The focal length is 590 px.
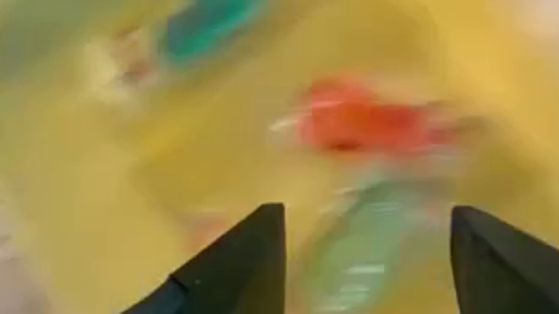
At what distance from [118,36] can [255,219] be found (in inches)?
5.02

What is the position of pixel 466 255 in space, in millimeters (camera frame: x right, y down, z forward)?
(30, 16, 94)

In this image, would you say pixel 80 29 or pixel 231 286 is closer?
pixel 231 286

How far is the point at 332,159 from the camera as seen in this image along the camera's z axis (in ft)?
0.633

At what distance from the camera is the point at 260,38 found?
20.2cm

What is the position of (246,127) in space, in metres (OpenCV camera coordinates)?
(-0.011, -0.010, 0.203)

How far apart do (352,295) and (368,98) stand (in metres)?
0.063

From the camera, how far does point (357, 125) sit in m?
0.188

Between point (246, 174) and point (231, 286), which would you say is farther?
point (246, 174)

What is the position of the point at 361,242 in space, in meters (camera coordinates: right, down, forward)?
(0.026, 0.027, 0.186)

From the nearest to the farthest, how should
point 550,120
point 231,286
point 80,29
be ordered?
point 231,286 < point 550,120 < point 80,29

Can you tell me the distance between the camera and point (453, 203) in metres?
0.182

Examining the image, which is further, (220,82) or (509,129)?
(220,82)

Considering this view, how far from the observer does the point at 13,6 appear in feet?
0.572

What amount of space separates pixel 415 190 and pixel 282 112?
0.052m

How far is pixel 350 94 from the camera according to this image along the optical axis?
0.191 m

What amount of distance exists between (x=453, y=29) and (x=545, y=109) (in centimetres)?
3.9

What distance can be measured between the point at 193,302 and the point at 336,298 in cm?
12.5

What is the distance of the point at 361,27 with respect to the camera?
19.4 cm

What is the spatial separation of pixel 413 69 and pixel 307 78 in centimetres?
3.6

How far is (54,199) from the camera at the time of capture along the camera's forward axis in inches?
7.42

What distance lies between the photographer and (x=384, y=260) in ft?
0.603

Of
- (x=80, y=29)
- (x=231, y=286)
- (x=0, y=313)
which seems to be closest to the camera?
(x=231, y=286)
